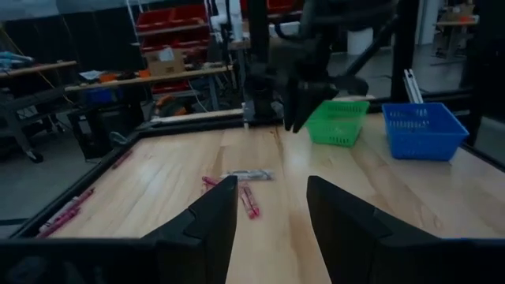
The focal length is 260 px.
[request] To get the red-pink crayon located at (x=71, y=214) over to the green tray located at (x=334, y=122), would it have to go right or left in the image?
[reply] Right
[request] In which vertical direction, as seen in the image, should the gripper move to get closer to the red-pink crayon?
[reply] Down
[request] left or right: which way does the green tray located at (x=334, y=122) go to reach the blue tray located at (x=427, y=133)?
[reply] Right
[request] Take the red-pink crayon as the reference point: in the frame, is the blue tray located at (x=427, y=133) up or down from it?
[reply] Up
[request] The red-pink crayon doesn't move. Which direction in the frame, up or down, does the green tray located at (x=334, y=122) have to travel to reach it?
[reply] Down
